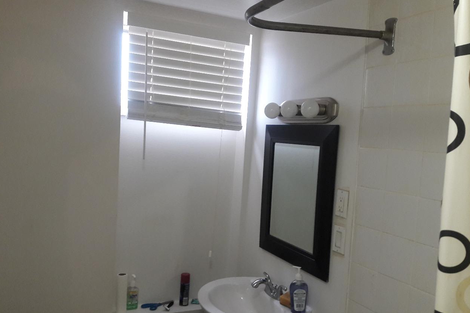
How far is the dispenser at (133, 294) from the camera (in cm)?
241.2
